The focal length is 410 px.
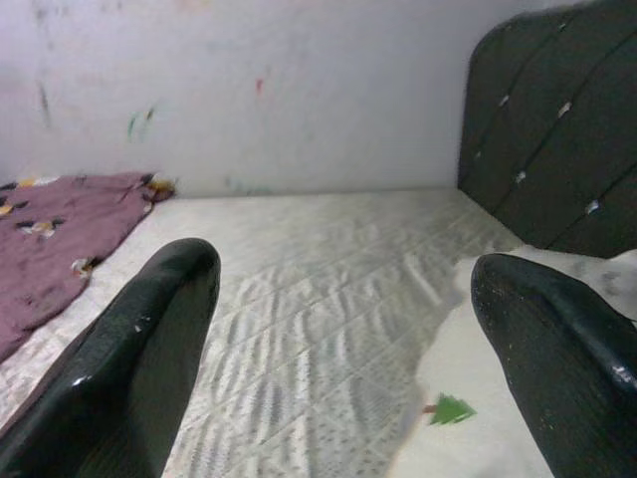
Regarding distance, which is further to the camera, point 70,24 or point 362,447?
point 70,24

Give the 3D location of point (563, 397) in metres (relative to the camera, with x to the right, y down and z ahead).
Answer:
(0.041, 0.028, 0.069)

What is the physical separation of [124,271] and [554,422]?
104.2 centimetres

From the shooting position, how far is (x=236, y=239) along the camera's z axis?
3.698 ft

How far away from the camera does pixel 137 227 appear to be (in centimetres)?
121.9

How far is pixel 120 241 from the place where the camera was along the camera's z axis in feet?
3.682

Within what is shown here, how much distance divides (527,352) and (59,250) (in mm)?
1190

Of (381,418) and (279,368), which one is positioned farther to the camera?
(279,368)

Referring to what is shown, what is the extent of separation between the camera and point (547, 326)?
7.2cm

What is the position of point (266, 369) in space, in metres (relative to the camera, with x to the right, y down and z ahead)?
(-0.093, 0.218, 0.660)

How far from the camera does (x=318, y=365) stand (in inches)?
26.20

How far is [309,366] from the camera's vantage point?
26.12 inches

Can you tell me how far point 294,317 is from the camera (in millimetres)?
791

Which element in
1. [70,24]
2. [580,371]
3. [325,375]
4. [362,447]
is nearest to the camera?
[580,371]

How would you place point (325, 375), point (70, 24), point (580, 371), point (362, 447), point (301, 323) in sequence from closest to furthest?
point (580, 371), point (362, 447), point (325, 375), point (301, 323), point (70, 24)

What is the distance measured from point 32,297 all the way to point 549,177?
116.4 centimetres

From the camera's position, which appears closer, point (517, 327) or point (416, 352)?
point (517, 327)

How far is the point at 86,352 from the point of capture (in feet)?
0.196

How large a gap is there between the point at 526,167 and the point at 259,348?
2.603 ft

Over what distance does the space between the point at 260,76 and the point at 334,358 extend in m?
1.006

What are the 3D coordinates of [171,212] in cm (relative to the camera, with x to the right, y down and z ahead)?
(-49.7, -7.9, 132.6)

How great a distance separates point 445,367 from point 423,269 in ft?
1.585

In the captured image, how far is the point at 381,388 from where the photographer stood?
0.619m
